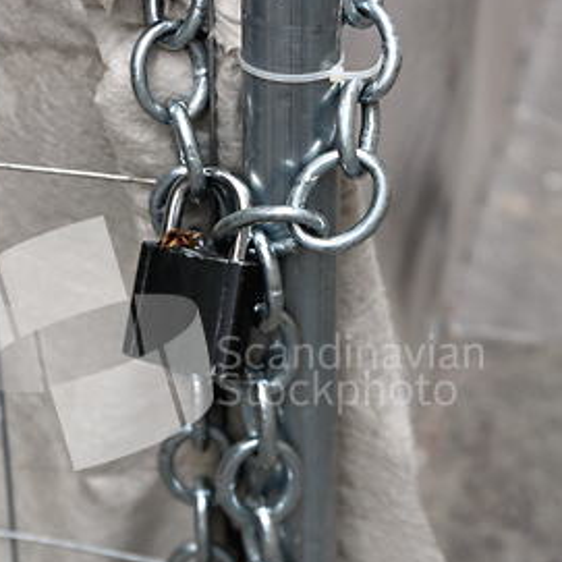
Which one is closer up, the padlock at (195,289) or the spot at (36,405)? Reply in plain English.
Answer: Closer: the padlock at (195,289)
Camera distance of the metal ring at (268,216)? Reply in plain English.
Answer: Estimated at 60.1 centimetres.
How far off is the padlock shackle from whoever took this picture? Reply in plain English.
Answer: Approximately 63.9 centimetres.
How far off is the padlock at (195,289) from the metal chain at (264,388)? Reply in plain English.
Answer: Roughly 5.8 centimetres in a straight line.
